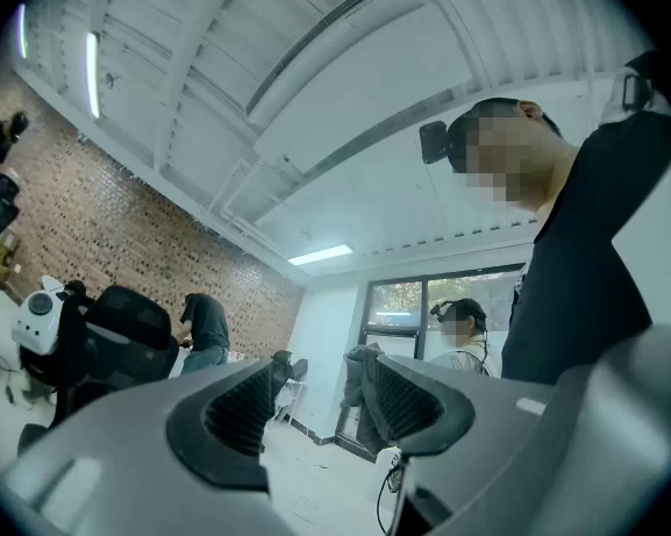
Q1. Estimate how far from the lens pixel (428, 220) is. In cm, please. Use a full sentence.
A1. Measured from the camera, pixel (428, 220) is 208.8 centimetres away.

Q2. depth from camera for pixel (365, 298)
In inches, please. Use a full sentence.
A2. In camera coordinates, pixel (365, 298) has a depth of 120.8 inches.

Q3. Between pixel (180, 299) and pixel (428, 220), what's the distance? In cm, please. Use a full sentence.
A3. From pixel (180, 299) to pixel (428, 220) it is 357.5 centimetres.

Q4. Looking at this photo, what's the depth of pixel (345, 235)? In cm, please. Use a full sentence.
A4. Looking through the camera, pixel (345, 235) is about 263.1 centimetres away.

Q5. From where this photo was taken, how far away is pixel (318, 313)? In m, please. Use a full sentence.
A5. Pixel (318, 313) has a depth from the camera of 3.233 metres.

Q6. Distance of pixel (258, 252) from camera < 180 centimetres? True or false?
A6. false

